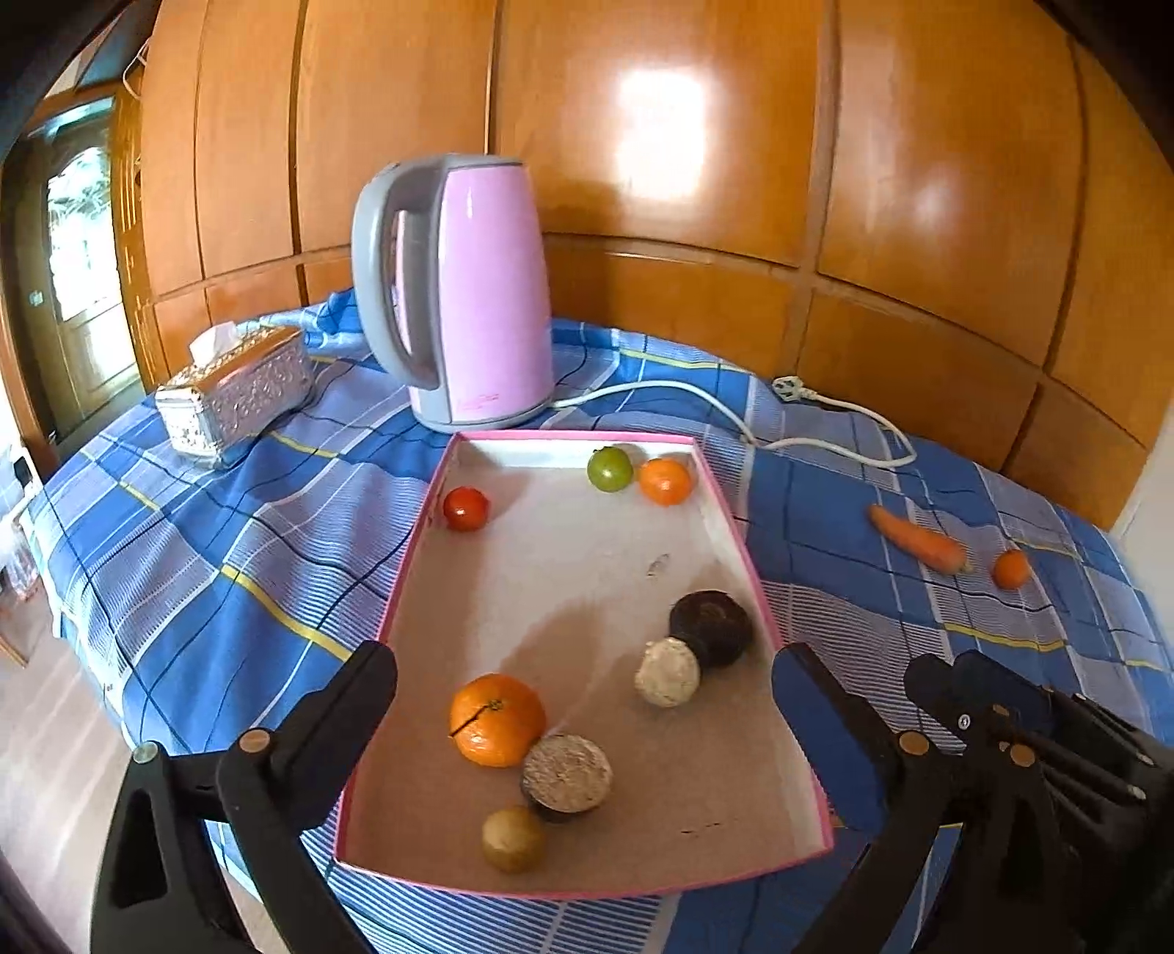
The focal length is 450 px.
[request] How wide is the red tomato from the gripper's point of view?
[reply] Approximately 3.2 centimeters.
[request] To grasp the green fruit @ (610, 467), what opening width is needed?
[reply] It's about 3.4 centimeters across.
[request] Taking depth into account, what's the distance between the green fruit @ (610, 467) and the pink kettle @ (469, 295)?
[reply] That's roughly 17.6 centimeters.
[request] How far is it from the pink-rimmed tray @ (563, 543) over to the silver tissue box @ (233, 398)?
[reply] About 36.8 centimeters apart.
